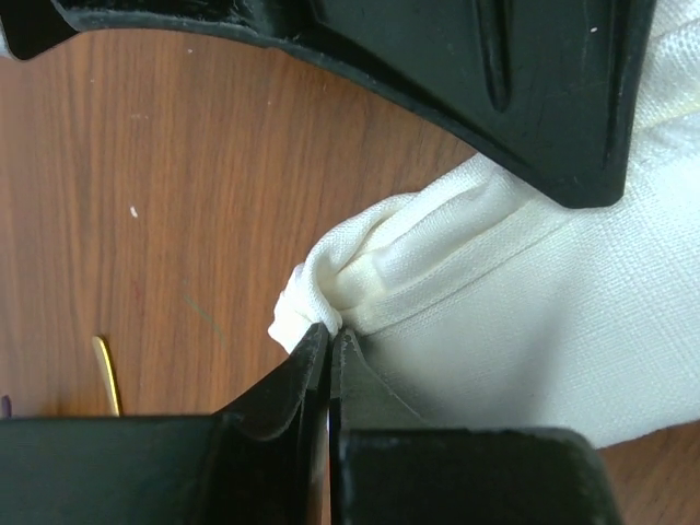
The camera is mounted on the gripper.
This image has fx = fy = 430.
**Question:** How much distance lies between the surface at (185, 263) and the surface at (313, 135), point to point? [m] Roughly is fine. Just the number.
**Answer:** 0.10

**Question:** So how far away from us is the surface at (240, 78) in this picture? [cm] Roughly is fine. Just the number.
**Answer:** 16

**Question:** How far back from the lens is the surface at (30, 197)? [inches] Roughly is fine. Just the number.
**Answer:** 11

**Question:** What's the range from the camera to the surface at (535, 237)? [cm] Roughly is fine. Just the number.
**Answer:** 11

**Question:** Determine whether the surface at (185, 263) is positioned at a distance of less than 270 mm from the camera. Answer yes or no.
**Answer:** yes

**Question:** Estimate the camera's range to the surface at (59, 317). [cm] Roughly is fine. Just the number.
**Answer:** 29

